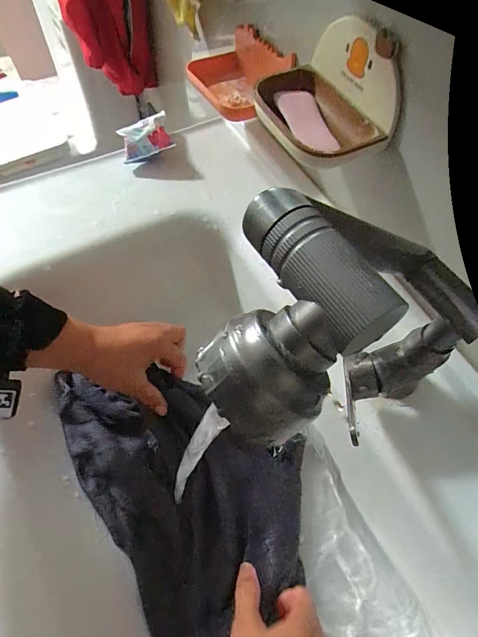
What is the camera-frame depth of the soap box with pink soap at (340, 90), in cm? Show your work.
Opposite edges: (334, 21), (333, 167)
Physical size across the view ≈ 13.5 cm
Size in the image = √((334 - 333)² + (167 - 21)²) = 146 px
Focal length ≈ 360 px
Depth = focal length · physical size / size in the image = 360 · 13.5 / 146 = 33.3 cm
